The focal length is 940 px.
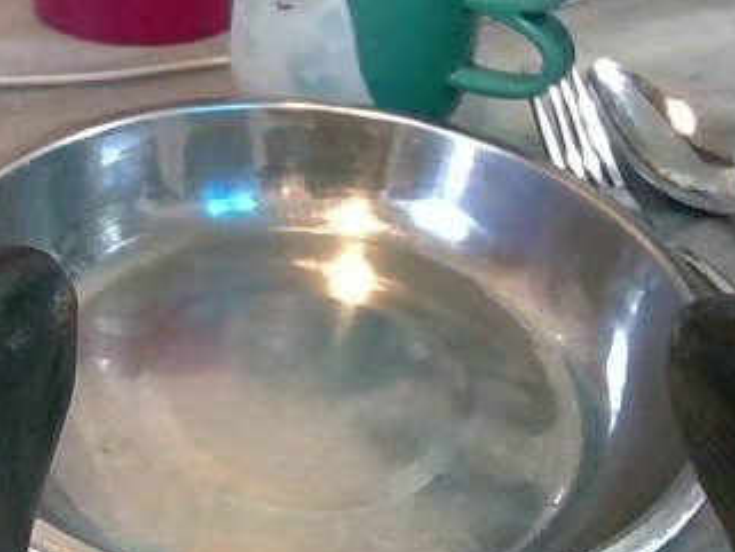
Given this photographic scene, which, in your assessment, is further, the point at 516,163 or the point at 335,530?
the point at 516,163

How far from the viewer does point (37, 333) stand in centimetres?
8.5

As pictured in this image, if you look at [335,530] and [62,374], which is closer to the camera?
[62,374]

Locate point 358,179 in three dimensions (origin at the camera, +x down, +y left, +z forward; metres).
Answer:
(-0.025, 0.003, 0.242)

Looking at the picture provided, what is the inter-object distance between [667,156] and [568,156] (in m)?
0.030

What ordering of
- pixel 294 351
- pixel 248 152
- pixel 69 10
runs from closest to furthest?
pixel 294 351, pixel 248 152, pixel 69 10

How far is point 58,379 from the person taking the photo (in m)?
0.093

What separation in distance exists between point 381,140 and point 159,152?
5.7 cm

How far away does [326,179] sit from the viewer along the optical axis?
0.242 metres

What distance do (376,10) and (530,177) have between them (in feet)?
0.204

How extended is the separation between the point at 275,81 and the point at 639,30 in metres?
0.221

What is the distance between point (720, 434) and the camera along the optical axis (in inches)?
3.66

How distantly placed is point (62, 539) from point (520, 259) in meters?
0.134

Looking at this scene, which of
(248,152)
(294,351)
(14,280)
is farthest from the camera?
(248,152)

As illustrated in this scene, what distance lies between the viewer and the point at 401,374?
207 mm

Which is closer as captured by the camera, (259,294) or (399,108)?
(259,294)

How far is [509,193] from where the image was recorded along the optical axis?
0.233 metres

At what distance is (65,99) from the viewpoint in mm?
303

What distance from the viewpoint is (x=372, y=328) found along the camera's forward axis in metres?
0.217

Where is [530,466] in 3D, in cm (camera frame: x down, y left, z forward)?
(3.8, -3.2, 18.7)

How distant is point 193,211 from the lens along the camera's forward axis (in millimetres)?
231

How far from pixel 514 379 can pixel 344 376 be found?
37 mm

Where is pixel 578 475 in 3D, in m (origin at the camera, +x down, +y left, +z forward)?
(0.039, -0.041, 0.184)
